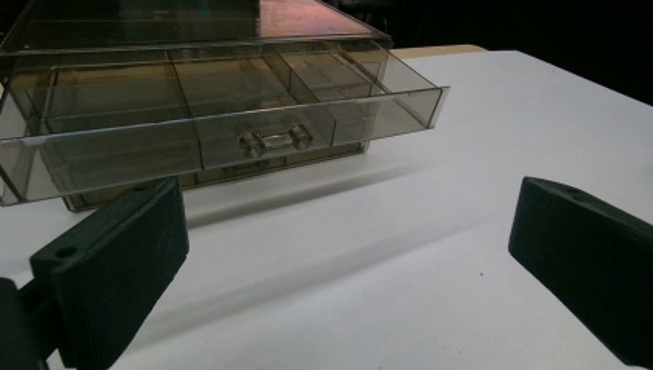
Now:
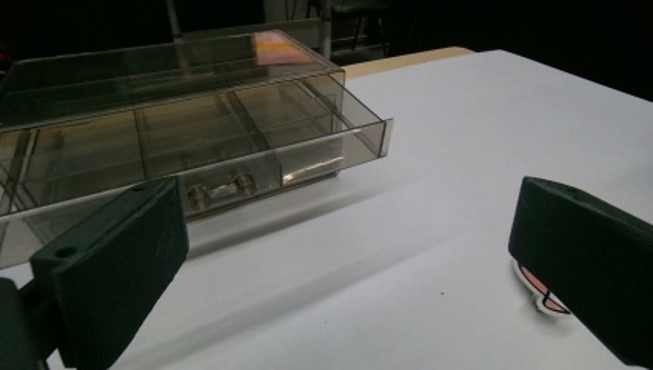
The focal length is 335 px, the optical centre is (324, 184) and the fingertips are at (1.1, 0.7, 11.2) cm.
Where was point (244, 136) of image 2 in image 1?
[283, 94]
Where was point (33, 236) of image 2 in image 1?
[50, 181]
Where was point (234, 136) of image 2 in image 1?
[273, 93]
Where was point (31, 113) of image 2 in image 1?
[55, 41]
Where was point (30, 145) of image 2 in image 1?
[52, 79]
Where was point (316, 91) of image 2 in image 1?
[353, 60]
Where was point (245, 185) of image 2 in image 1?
[300, 137]
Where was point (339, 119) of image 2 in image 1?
[379, 88]
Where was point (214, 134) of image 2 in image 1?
[252, 89]
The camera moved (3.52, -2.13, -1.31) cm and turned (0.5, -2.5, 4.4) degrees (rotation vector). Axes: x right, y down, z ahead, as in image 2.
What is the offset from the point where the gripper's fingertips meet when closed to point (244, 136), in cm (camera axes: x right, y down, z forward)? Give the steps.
In image 1: (283, 94)
Lens distortion: small
With the camera's turn undone = (283, 94) rotated by (-0.5, 2.5, -4.4) degrees = (291, 100)
Parallax in x = 291 - 244 = 47 px
Pixels from centre = 291 - 324 = -33 px
Depth = (focal length · move right - pixels from centre · move ahead) / parallax = (335 · 3.52 - (-33) · (-1.31)) / 47 = (1179.2 - 43.23) / 47 = 1135.97 / 47 = 24.2 cm
Right of the camera = (x - centre x) · depth / focal length = (244 - 324) · 24.2 / 335 = -5.8 cm
Down from the camera = (y - centre y) · depth / focal length = (136 - 184) · 24.2 / 335 = -3.5 cm
From the fingertips = (right, down, depth) - fingertips = (-5.8, -3.5, 24.2) - (1.1, 0.7, 11.2) = (-6.9, -4.2, 13.0) cm
Between the fingers? no
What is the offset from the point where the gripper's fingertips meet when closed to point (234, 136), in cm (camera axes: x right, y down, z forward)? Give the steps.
In image 1: (273, 93)
Lens distortion: small
With the camera's turn undone = (273, 93) rotated by (-0.5, 2.5, -4.4) degrees = (281, 100)
Parallax in x = 281 - 234 = 47 px
Pixels from centre = 281 - 324 = -43 px
Depth = (focal length · move right - pixels from centre · move ahead) / parallax = (335 · 3.52 - (-43) · (-1.31)) / 47 = (1179.2 - 56.33) / 47 = 1122.87 / 47 = 23.9 cm
Right of the camera = (x - centre x) · depth / focal length = (234 - 324) · 23.9 / 335 = -6.4 cm
Down from the camera = (y - centre y) · depth / focal length = (136 - 184) · 23.9 / 335 = -3.4 cm
From the fingertips = (right, down, depth) - fingertips = (-6.4, -3.4, 23.9) - (1.1, 0.7, 11.2) = (-7.5, -4.1, 12.7) cm
Between the fingers? no
